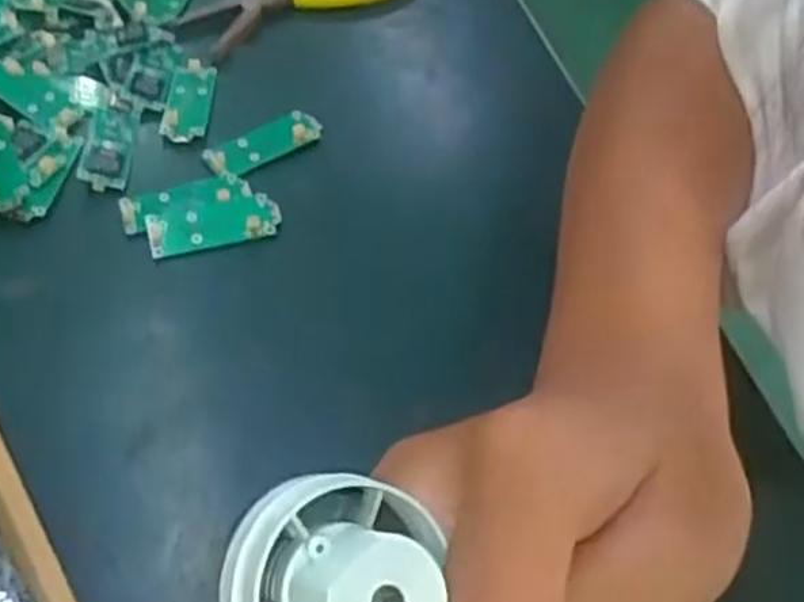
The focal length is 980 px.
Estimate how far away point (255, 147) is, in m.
0.41
